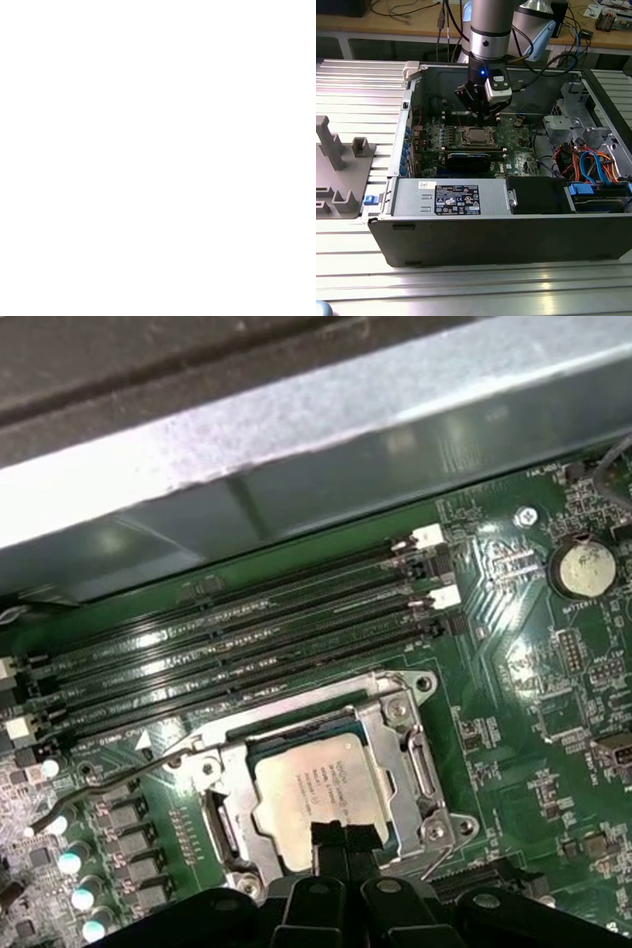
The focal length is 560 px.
> What's the depth of the green circuit board at <564, 752> in this frame?
A) 14.5 centimeters
B) 20.5 centimeters
B
> Work out how far the spot at <169, 880> is from the spot at <101, 808>.
A) 7.6 centimeters
B) 5.3 centimeters
C) 3.7 centimeters
C
> What is the distance between the camera and the spot at <39, 786>?
A) 40.0 centimeters
B) 20.0 centimeters
B
